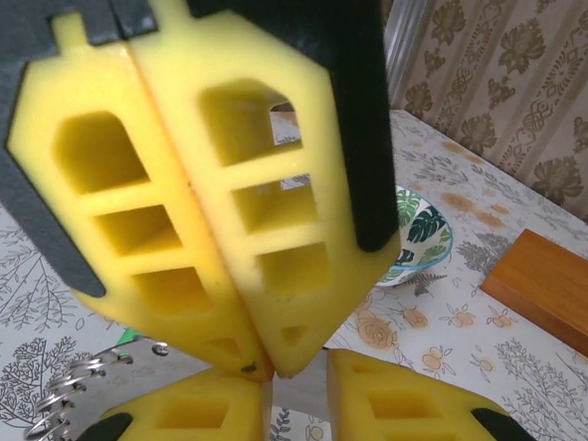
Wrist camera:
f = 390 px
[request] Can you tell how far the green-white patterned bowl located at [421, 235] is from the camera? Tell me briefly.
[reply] Measured from the camera, the green-white patterned bowl located at [421, 235] is 33.5 cm away.
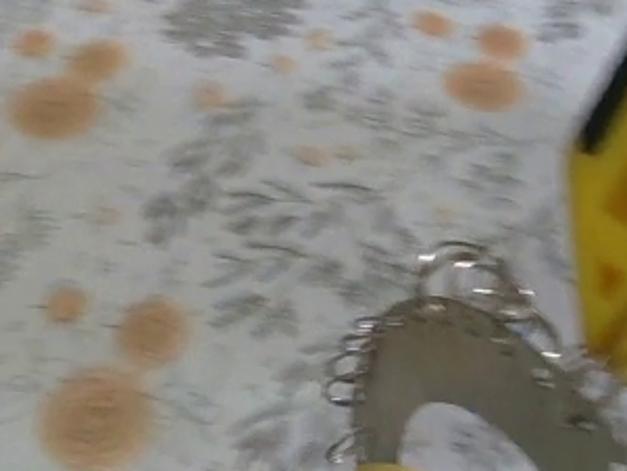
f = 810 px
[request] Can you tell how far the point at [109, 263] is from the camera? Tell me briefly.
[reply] Measured from the camera, the point at [109, 263] is 33.7 cm away.
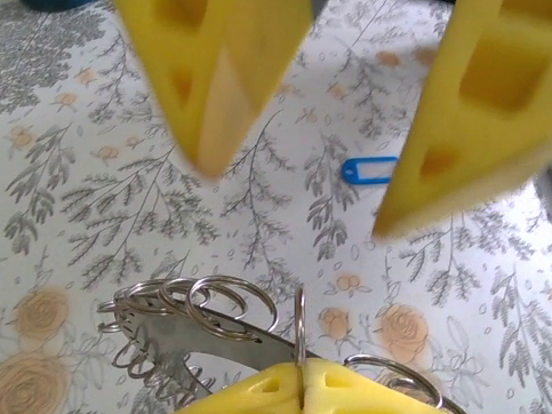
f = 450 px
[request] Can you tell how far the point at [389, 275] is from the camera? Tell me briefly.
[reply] Measured from the camera, the point at [389, 275] is 26.4 cm away.
